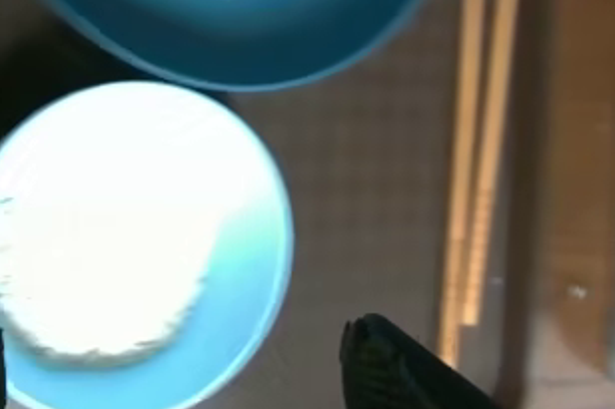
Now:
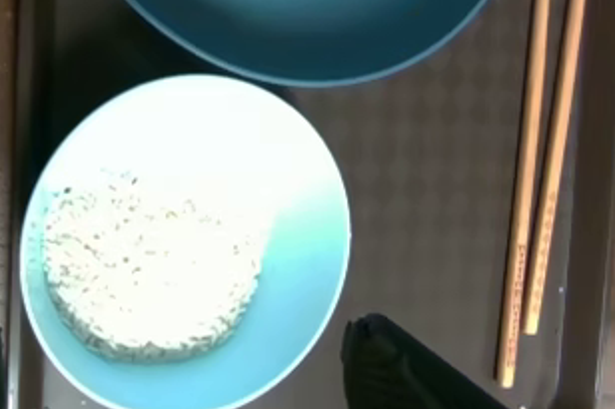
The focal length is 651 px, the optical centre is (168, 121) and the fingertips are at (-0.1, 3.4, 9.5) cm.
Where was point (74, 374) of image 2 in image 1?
[17, 384]
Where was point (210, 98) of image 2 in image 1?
[146, 104]
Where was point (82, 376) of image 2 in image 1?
[26, 386]
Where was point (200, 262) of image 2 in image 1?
[145, 267]
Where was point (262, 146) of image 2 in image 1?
[201, 151]
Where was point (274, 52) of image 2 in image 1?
[211, 57]
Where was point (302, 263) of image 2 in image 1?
[245, 265]
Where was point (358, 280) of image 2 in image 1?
[301, 279]
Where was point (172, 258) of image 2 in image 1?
[116, 264]
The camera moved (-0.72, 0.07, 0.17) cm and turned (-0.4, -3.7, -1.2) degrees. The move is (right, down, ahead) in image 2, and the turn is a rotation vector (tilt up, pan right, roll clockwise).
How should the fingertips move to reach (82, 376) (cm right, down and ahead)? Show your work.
Same point in image 1: (26, 386)
Lens distortion: small, but there's too little parallax to triangulate reliably
Estimated depth ≈ 21.7 cm
Right of the camera = (x - centre x) * depth / focal length = (82 - 168) * 21.7 / 651 = -2.9 cm
Down from the camera = (y - centre y) * depth / focal length = (376 - 121) * 21.7 / 651 = 8.5 cm
From the fingertips = (right, down, depth) - fingertips = (-2.9, 8.5, 21.7) - (-0.1, 3.4, 9.5) = (-2.8, 5.1, 12.2) cm
Between the fingers? no
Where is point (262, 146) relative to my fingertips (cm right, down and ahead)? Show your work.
Same point in image 1: (201, 151)
Lens distortion: small
With the camera's turn undone = (201, 151) rotated by (0.4, 3.7, 1.2) degrees = (243, 148)
Disparity in x = 243 - 262 = -19 px
Pixels from centre = 243 - 168 = 75 px
Depth = (focal length * move right - pixels from centre * move ahead) / disparity = (651 * (-0.72) - 75 * 0.17) / (-19) = (-468.72 - 12.75) / (-19) = -481.47 / (-19) = 25.3 cm
Right of the camera = (x - centre x) * depth / focal length = (262 - 168) * 25.3 / 651 = 3.7 cm
Down from the camera = (y - centre y) * depth / focal length = (146 - 121) * 25.3 / 651 = 1.0 cm
From the fingertips = (right, down, depth) - fingertips = (3.7, 1.0, 25.3) - (-0.1, 3.4, 9.5) = (3.8, -2.4, 15.8) cm
Between the fingers? no
